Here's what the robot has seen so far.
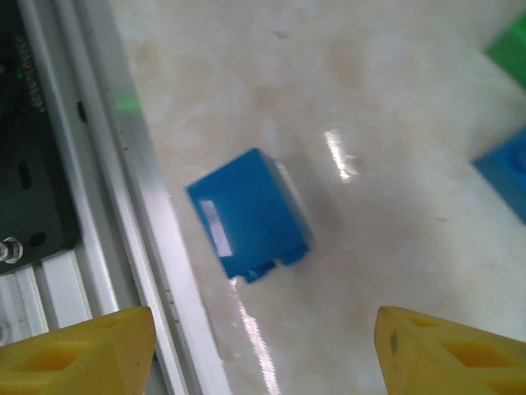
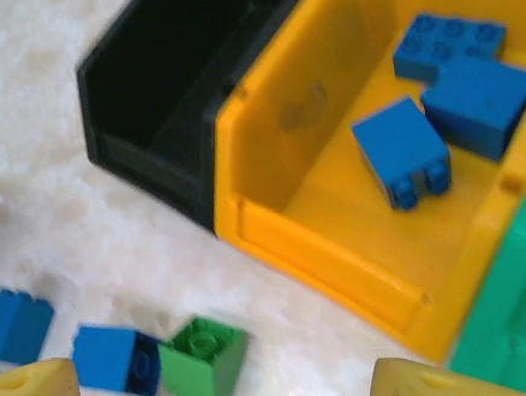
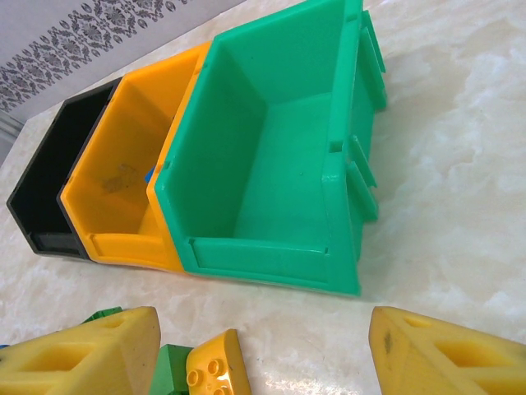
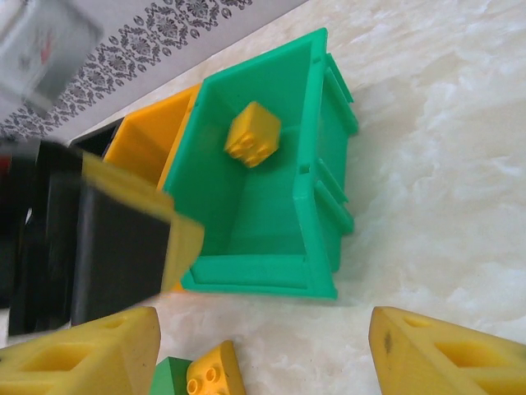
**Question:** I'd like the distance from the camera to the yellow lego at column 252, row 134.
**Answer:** It's roughly 0.265 m from the lens.

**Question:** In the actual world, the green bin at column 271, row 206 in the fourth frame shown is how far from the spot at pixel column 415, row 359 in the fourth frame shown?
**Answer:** It comes to 0.214 m.

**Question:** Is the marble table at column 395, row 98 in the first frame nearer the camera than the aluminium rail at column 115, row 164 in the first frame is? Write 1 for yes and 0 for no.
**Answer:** 1

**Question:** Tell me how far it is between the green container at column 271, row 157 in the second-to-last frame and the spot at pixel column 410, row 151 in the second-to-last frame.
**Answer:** That's roughly 0.109 m.

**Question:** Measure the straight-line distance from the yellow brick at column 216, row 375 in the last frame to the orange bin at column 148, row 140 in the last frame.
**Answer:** About 0.259 m apart.

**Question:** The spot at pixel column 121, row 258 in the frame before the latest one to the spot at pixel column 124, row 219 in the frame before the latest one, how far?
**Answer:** It's about 0.055 m.

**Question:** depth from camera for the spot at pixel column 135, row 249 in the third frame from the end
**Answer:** Roughly 0.299 m.

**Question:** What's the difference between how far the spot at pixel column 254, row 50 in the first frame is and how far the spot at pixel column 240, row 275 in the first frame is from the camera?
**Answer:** It's 0.032 m deeper.

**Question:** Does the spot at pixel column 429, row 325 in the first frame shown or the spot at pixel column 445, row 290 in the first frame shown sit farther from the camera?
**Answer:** The spot at pixel column 445, row 290 in the first frame shown is the more distant one.

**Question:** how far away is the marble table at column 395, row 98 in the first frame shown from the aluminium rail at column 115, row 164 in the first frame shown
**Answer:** It comes to 0.140 m.

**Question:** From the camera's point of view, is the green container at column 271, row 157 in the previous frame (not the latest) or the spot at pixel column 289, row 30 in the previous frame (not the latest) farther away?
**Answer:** The green container at column 271, row 157 in the previous frame (not the latest) is deeper.

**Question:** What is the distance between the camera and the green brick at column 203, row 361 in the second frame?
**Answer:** Maybe 0.228 m.

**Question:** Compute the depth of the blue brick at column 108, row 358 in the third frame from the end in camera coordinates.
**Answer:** Maybe 0.234 m.

